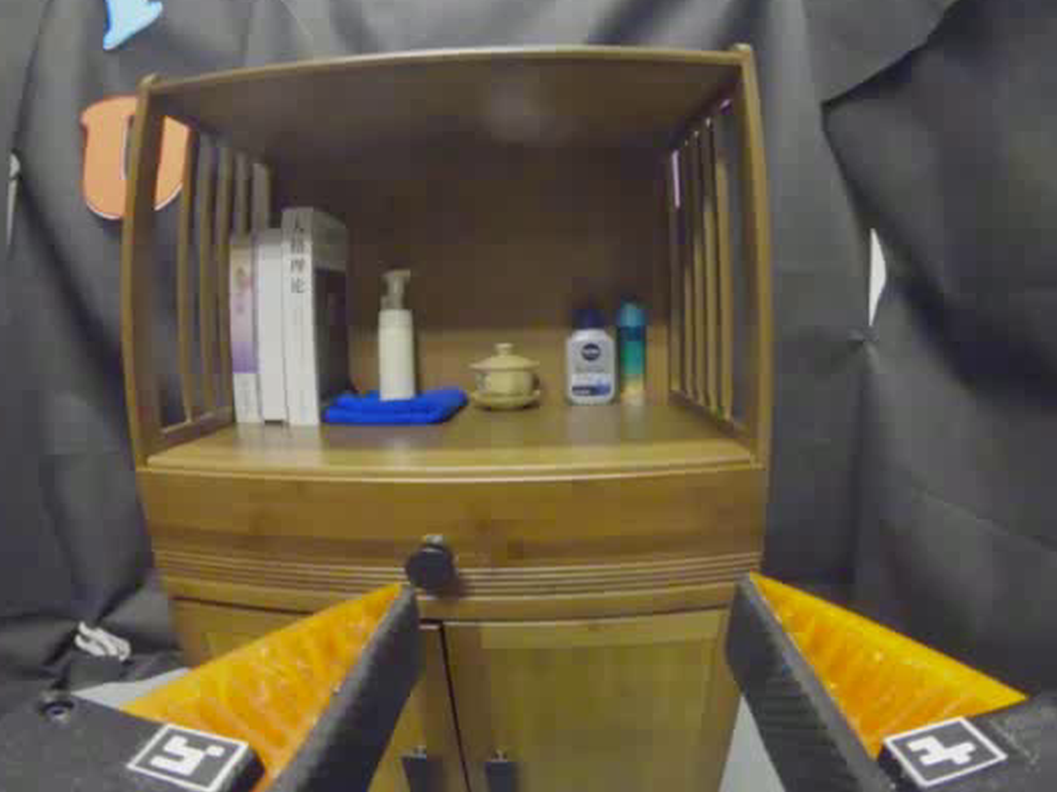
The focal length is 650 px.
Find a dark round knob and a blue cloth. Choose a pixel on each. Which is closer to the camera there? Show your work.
Dark round knob: at (435, 564), depth ≈ 46.6 cm
Blue cloth: at (354, 409), depth ≈ 70.5 cm
Depths: 46.6 < 70.5
Closer to the camera: dark round knob
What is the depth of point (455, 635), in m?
0.50
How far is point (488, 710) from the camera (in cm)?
51.1
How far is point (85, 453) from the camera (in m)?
1.02
